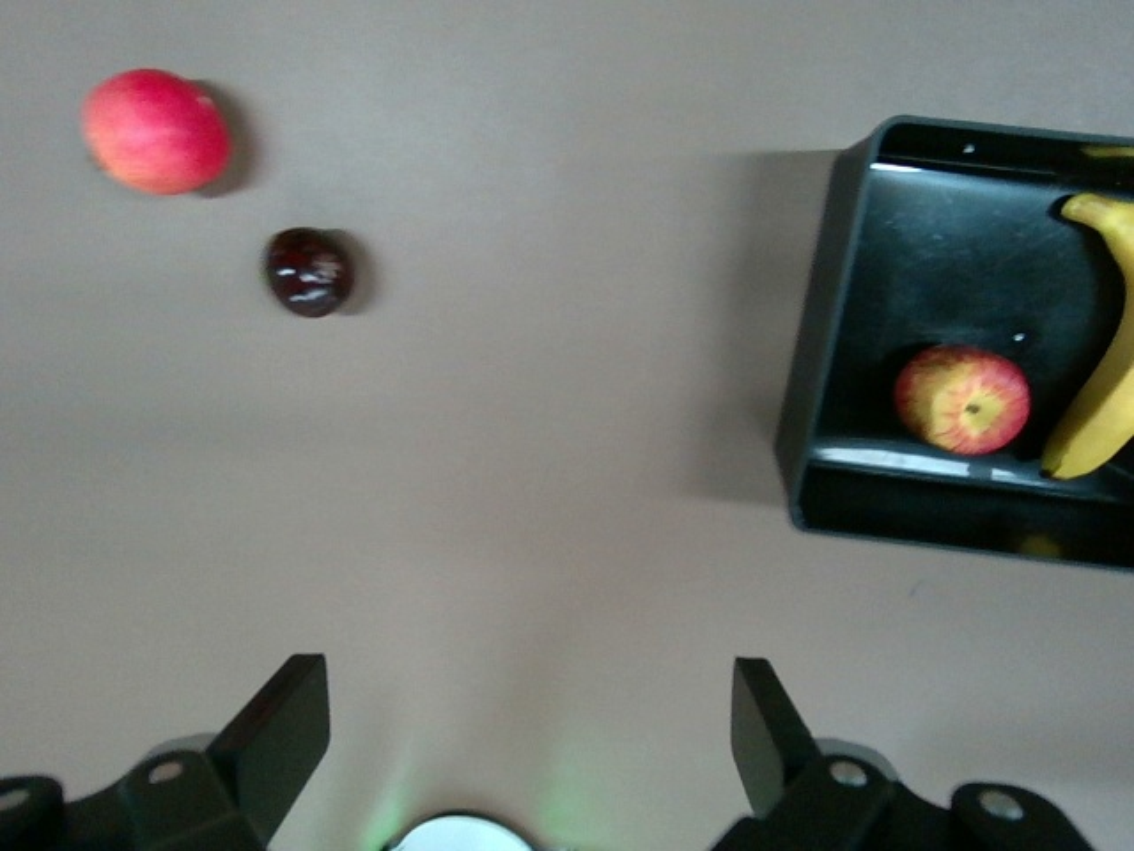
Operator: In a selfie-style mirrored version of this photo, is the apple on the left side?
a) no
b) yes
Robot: b)
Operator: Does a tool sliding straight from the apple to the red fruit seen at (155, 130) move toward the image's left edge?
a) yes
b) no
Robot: a)
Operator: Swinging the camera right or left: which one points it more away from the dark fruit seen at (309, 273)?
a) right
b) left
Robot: a)
